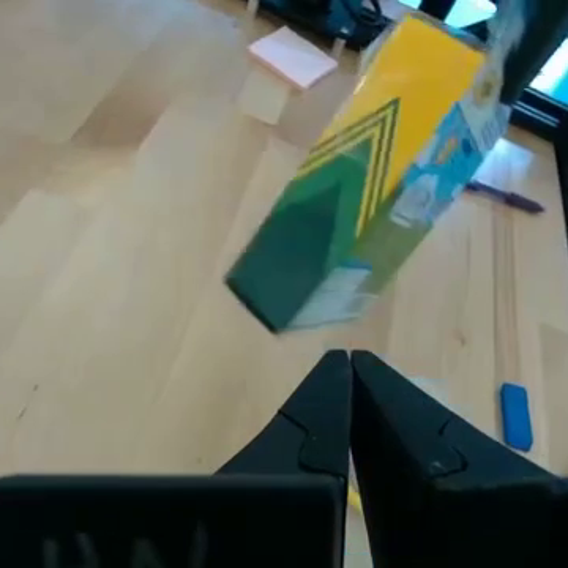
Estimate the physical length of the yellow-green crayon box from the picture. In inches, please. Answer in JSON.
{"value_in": 4.1}
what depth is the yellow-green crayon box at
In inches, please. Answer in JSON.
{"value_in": 5.7}
